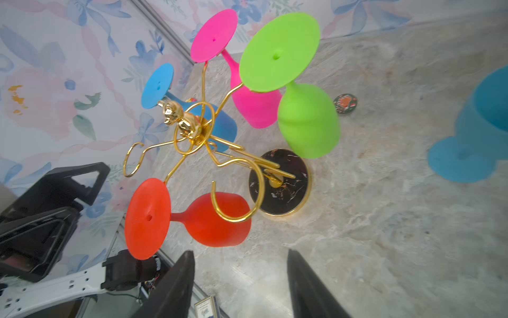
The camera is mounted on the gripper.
Measured sideways from the fingers, the position of the round badge at 346,101 is 0.245 meters right.
In the pointing direction, the distance still to close between the jaws and the round badge at 346,101 is 0.377 meters.
